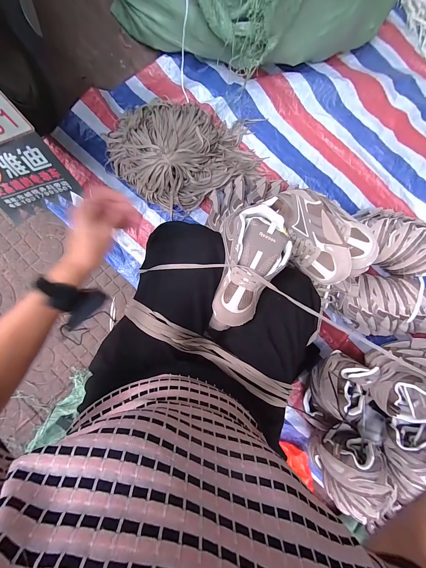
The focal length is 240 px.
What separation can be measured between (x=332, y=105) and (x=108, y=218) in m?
0.899

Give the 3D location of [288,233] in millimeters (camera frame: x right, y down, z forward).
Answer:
(153, -102, 492)

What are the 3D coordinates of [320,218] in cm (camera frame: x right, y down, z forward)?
(22.0, -13.4, 49.7)

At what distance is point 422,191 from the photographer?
0.844m

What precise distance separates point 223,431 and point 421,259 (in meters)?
0.784

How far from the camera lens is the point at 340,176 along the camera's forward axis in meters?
0.833

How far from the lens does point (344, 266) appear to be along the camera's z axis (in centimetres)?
50.6

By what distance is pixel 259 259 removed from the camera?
1.488 ft

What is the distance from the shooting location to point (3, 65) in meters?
0.631

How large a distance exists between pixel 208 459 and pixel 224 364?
25.6 cm

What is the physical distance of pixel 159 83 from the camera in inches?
31.61

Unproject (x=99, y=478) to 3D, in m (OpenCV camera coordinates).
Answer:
(-0.086, 0.147, 0.184)

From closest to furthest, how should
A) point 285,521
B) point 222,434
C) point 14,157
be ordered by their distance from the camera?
point 285,521 → point 222,434 → point 14,157

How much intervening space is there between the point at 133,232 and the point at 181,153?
290 millimetres

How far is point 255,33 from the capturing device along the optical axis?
24.16 inches

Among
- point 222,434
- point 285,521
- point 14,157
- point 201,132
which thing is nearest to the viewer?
point 285,521

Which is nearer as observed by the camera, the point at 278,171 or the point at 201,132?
the point at 201,132

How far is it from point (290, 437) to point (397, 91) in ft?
4.040

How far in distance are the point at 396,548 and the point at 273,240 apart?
0.462 m

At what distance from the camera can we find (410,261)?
723 mm

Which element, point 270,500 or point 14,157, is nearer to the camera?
point 270,500

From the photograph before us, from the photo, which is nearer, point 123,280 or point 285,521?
point 285,521

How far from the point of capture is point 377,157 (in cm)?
84.0
